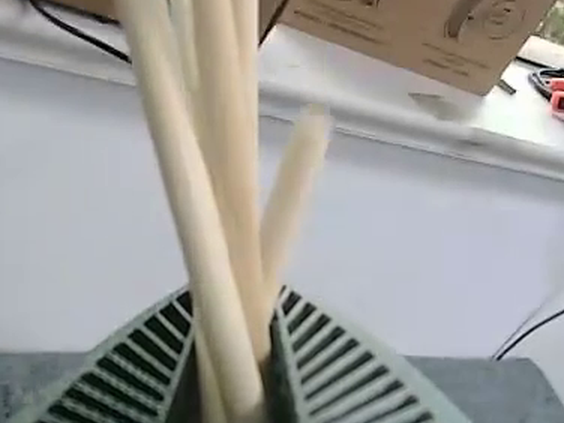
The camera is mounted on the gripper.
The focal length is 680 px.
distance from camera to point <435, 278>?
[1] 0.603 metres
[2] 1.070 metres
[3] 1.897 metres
1

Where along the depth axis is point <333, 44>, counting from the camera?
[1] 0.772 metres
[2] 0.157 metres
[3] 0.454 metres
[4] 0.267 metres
3

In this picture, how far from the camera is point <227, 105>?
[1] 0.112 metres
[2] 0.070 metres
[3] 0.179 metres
1

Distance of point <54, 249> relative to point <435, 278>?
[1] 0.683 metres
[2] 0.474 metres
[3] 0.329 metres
3

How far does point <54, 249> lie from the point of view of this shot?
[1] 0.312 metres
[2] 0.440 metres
2

